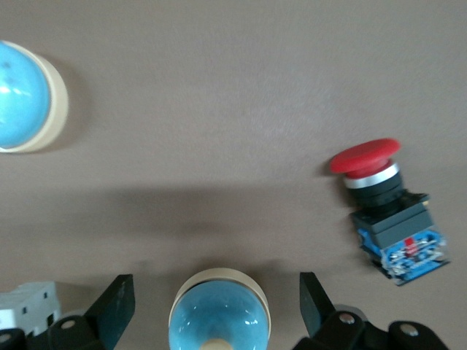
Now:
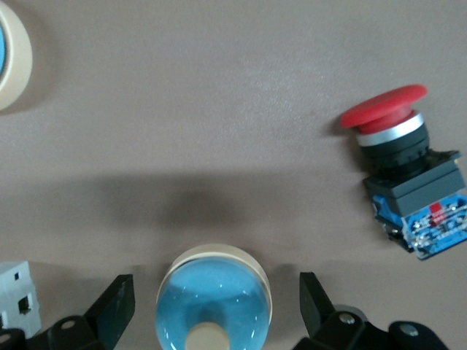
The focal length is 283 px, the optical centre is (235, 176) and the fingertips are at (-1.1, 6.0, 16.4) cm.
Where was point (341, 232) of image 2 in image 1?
[330, 259]
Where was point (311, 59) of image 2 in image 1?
[306, 111]
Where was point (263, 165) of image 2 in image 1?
[264, 199]
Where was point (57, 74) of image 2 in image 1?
[88, 120]
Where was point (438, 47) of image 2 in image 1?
[412, 103]
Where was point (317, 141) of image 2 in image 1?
[311, 180]
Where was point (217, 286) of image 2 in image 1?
[224, 307]
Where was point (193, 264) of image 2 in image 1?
[202, 287]
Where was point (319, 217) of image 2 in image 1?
[312, 246]
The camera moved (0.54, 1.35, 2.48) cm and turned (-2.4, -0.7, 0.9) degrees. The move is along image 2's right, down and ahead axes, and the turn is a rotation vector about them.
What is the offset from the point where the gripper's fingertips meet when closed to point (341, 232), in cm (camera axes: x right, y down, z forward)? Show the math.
In image 1: (330, 259)
Lens distortion: small
With the camera's turn undone = (330, 259) rotated by (2.4, 0.7, -0.9) degrees = (334, 245)
Parallax in y = 245 − 232 = 13 px
Pixels from centre = 245 − 176 = 69 px
Depth = (focal length × move down − pixels from centre × move ahead) ÷ parallax = (283 × 1.35 − 69 × 2.48) ÷ 13 = (382.05 − 171.12) ÷ 13 = 210.93 ÷ 13 = 16.2 cm
Right of the camera = (x − centre x) × depth ÷ focal length = (341 − 235) × 16.2 ÷ 283 = 6.1 cm
Down from the camera = (y − centre y) × depth ÷ focal length = (232 − 176) × 16.2 ÷ 283 = 3.2 cm
From the fingertips = (right, down, depth) − fingertips = (6.1, 3.2, 16.2) − (-1.1, 6.0, 16.4) = (7.2, -2.8, -0.2) cm
Would the fingertips close on that exact spot? no
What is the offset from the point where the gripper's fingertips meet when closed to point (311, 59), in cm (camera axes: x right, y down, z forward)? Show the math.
In image 1: (306, 111)
Lens distortion: small
With the camera's turn undone = (306, 111) rotated by (2.4, 0.7, -0.9) degrees = (309, 97)
Parallax in y = 97 − 59 = 38 px
Pixels from centre = 97 − 176 = -79 px
Depth = (focal length × move down − pixels from centre × move ahead) ÷ parallax = (283 × 1.35 − (-79) × 2.48) ÷ 38 = (382.05 − (-195.92)) ÷ 38 = 577.97 ÷ 38 = 15.2 cm
Right of the camera = (x − centre x) × depth ÷ focal length = (311 − 235) × 15.2 ÷ 283 = 4.1 cm
Down from the camera = (y − centre y) × depth ÷ focal length = (59 − 176) × 15.2 ÷ 283 = -6.3 cm
From the fingertips = (right, down, depth) − fingertips = (4.1, -6.3, 15.2) − (-1.1, 6.0, 16.4) = (5.2, -12.3, -1.2) cm
Would the fingertips close on that exact spot? no
